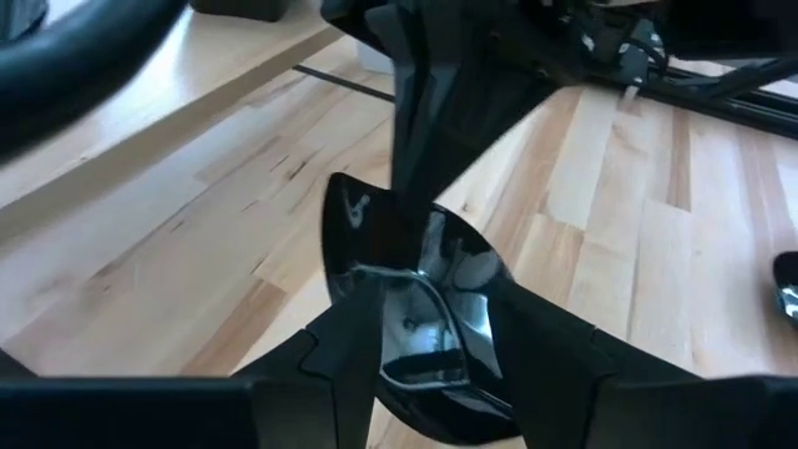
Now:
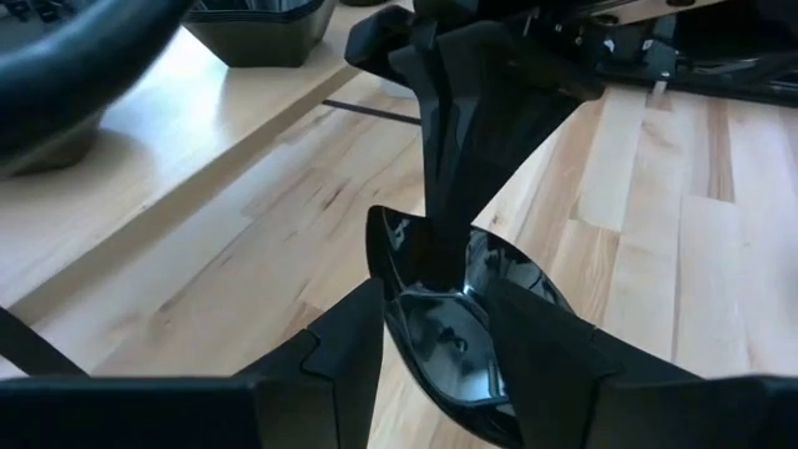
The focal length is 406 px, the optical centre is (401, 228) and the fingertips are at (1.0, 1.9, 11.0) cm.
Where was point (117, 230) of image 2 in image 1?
[49, 182]
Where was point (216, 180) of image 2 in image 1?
[170, 137]
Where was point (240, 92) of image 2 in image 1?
[207, 42]
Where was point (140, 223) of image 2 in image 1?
[77, 177]
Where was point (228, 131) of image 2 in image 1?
[191, 83]
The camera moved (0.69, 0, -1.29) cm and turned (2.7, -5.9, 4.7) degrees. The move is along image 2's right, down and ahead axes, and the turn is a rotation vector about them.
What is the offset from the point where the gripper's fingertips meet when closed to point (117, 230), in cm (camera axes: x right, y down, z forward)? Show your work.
In image 1: (49, 182)
Lens distortion: small
Without the rotation = (49, 182) rotated by (-2.7, 5.9, -4.7) degrees = (116, 229)
Shift in x = 116 - 117 = -1 px, too small to triangulate
Depth ≈ 16.2 cm
Right of the camera ≈ -11.5 cm
Down from the camera ≈ 0.1 cm
From the fingertips = (right, down, depth) - fingertips = (-11.5, 0.1, 16.2) - (1.0, 1.9, 11.0) = (-12.5, -1.8, 5.2) cm
Between the fingers? no
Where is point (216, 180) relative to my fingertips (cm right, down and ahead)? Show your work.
In image 1: (170, 137)
Lens distortion: small
Without the rotation = (170, 137) rotated by (-2.7, 5.9, -4.7) degrees = (219, 177)
Shift in x = 219 - 216 = 3 px, too small to triangulate
Depth ≈ 19.8 cm
Right of the camera = (x - centre x) × depth / focal length = (216 - 401) × 19.8 / 406 = -9.0 cm
Down from the camera = (y - centre y) × depth / focal length = (180 - 228) × 19.8 / 406 = -2.3 cm
From the fingertips = (right, down, depth) - fingertips = (-9.0, -2.3, 19.8) - (1.0, 1.9, 11.0) = (-10.0, -4.2, 8.8) cm
Between the fingers? no
